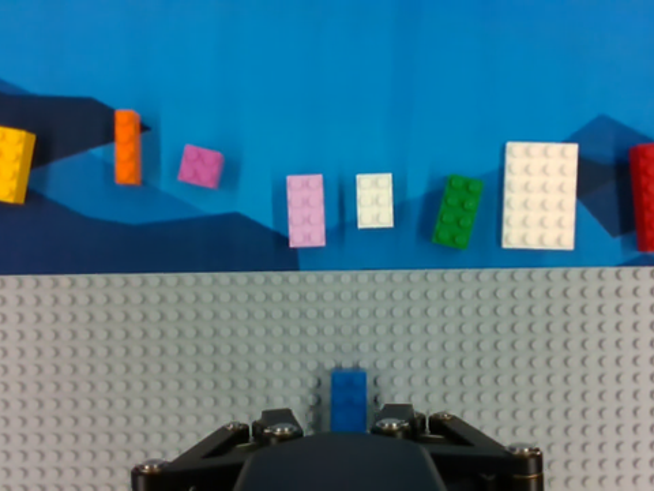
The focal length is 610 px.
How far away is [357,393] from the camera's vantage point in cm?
27.6

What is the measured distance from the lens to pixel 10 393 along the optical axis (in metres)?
0.29

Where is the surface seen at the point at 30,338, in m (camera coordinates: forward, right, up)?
(0.289, -0.137, -0.043)

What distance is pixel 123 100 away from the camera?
0.29 m

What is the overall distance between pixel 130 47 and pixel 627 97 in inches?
9.12

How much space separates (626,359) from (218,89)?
0.745 feet

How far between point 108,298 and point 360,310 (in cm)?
11.7

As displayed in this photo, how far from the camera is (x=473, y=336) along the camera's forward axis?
28.6 cm

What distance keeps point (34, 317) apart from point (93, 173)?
0.235 feet

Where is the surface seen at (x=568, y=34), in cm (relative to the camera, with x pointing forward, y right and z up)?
(28.5, 11.2, 9.8)

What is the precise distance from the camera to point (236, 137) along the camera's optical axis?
11.37 inches

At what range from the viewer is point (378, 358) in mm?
287

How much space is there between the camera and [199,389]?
28.9cm

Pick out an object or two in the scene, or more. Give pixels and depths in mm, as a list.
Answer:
- yellow brick (7, 162): 281 mm
- grey studded plate (611, 368): 285 mm
- blue cloth (309, 82): 288 mm

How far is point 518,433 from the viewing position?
11.15 inches
